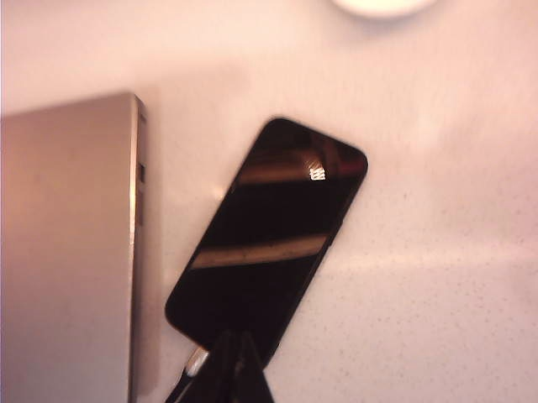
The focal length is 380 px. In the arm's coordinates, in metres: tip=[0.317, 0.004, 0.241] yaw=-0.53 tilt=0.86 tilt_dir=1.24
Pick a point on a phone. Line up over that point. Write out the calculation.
Phone: at (269, 243)
Spot straight below the gripper: (315, 328)
Error right in the picture ≈ -0.029 m
Error up in the picture ≈ 0.053 m
Picture right, in the arm's axes = (cos(yaw), sin(yaw)) = (cos(-0.53), sin(-0.53)) = (0.863, -0.506)
Picture up, in the arm's axes = (-sin(yaw), cos(yaw)) = (0.506, 0.863)
Move = error right × picture right + error up × picture up = -0.029 × (0.863, -0.506) + 0.053 × (0.506, 0.863) = (0.002, 0.060) m
Goal = tip + move = (0.317, 0.004) + (0.002, 0.060) = (0.319, 0.064) m
Distance to move = √(0.002² + 0.060²) = 0.060 m
Already lined up (within 0.02 m)? 0.060 ≥ 0.02, so no
